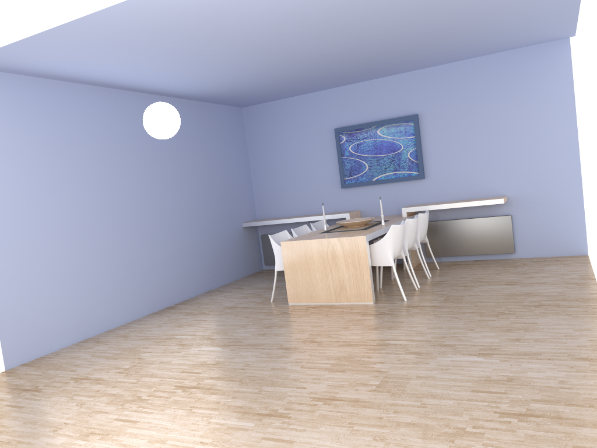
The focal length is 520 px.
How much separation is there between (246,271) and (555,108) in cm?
492

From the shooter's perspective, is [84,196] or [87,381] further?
[84,196]

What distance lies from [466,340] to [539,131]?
3.83m

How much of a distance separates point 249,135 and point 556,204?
184 inches

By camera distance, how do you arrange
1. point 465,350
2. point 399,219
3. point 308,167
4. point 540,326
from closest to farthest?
point 465,350 < point 540,326 < point 399,219 < point 308,167

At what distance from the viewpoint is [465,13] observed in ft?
15.7

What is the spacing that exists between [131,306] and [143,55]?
2.83 metres

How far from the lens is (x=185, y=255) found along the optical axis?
6923 millimetres

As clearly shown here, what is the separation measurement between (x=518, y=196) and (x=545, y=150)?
26.1 inches

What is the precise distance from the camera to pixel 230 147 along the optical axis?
8078 millimetres

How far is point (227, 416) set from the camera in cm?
308

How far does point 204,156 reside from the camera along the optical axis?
294 inches

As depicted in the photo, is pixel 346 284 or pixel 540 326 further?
pixel 346 284

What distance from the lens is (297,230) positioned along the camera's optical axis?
6.77 meters

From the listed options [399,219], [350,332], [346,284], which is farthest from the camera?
[399,219]

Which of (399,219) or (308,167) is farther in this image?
(308,167)

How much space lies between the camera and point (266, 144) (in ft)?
27.4

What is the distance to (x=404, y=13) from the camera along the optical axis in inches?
179

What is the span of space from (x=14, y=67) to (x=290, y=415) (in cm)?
399

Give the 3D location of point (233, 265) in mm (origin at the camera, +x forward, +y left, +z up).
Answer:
(7897, 993, -628)

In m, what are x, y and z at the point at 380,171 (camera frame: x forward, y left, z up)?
(7.50, -1.19, 0.77)

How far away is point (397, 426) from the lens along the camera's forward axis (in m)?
2.70

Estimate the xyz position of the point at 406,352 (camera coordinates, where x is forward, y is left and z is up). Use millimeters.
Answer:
(3792, -789, -943)
